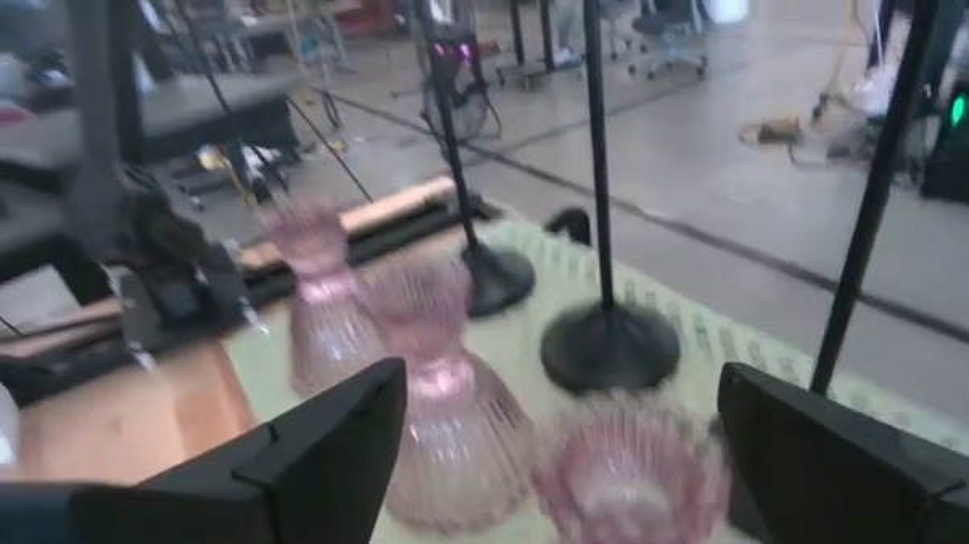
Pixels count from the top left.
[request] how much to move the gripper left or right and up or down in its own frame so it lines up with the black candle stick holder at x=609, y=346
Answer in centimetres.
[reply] 3.2 cm right; 5.2 cm down.
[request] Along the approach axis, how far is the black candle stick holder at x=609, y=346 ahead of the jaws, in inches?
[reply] 4.8 in.
